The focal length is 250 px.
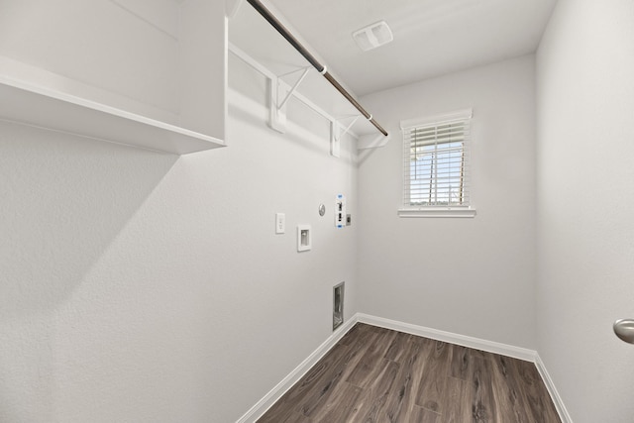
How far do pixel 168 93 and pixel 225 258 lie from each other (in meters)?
0.77

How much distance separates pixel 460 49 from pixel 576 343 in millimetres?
2122

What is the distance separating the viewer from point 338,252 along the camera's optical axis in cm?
244

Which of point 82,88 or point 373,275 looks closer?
point 82,88

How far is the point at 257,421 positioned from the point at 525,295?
87.6 inches

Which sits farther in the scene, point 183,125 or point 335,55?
point 335,55

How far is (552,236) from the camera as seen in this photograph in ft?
5.55

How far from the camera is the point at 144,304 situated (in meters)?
0.96

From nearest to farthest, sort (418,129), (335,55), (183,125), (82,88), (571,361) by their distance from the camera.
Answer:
(82,88)
(183,125)
(571,361)
(335,55)
(418,129)

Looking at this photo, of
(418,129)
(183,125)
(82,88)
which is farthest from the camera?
(418,129)

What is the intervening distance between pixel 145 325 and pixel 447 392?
1870mm

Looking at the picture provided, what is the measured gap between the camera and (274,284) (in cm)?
162

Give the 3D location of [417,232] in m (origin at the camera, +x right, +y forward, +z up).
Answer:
(1.00, 2.52, -0.21)

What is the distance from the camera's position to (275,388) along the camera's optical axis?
163 centimetres

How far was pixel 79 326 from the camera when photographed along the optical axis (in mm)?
793

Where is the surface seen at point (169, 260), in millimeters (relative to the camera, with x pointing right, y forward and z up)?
(-602, 1042, -199)

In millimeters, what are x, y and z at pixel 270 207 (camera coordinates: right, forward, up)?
(-288, 1591, 25)

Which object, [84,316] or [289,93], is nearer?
[84,316]

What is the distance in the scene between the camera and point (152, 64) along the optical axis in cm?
95

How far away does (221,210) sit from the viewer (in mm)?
1274

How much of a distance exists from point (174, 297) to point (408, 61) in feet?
8.01

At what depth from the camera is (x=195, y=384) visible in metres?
1.15

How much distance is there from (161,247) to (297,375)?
55.4 inches
